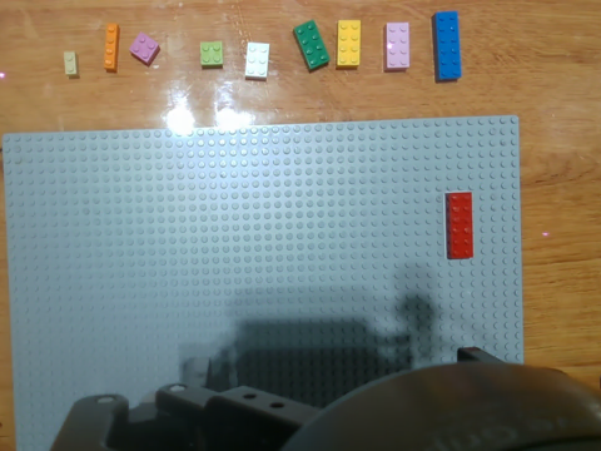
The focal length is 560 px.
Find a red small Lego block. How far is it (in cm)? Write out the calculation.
Position in the image: (458, 199)
Edge pixels: (459, 193), (460, 258)
Size in the image = sqrt((460 - 459)^2 + (258 - 193)^2) = 65 px
Actual size ≈ 4.8 cm
Distance from the camera = focal length * actual size / size in the image = 560 * 4.8 / 65 = 41.4 cm
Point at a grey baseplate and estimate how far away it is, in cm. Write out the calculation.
Position in the image: (228, 251)
Edge pixels: (11, 293), (520, 270)
Size in the image = sqrt((520 - 11)^2 + (293 - 270)^2) = 510 px
Actual size ≈ 38.0 cm
Distance from the camera = focal length * actual size / size in the image = 560 * 38.0 / 510 = 41.7 cm
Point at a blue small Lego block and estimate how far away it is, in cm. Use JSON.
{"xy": [445, 19], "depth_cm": 41.0}
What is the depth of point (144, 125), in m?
0.425
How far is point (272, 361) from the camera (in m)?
0.425
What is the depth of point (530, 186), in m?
0.425
